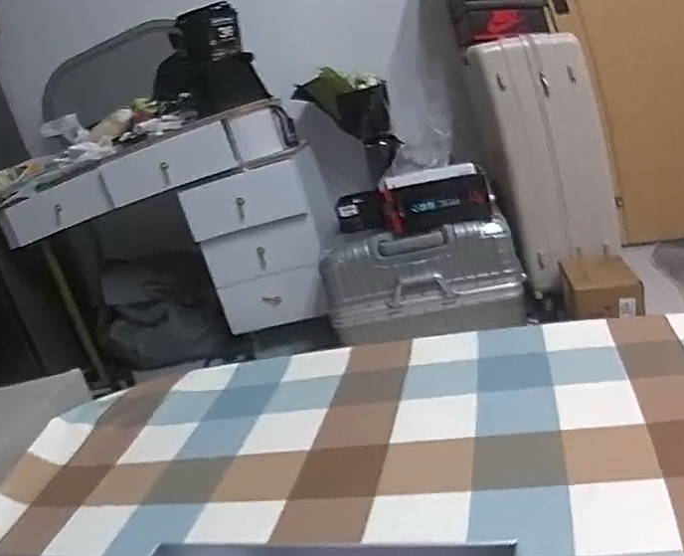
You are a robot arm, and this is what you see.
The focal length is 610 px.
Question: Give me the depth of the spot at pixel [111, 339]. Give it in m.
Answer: 1.956 m

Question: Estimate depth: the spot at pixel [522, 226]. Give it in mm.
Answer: 1582 mm

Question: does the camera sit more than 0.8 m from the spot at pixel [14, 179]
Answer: Yes

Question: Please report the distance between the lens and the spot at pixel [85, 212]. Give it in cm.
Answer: 173.3 cm

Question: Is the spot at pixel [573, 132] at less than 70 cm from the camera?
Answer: No

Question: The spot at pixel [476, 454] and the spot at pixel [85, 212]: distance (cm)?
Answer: 160.8 cm

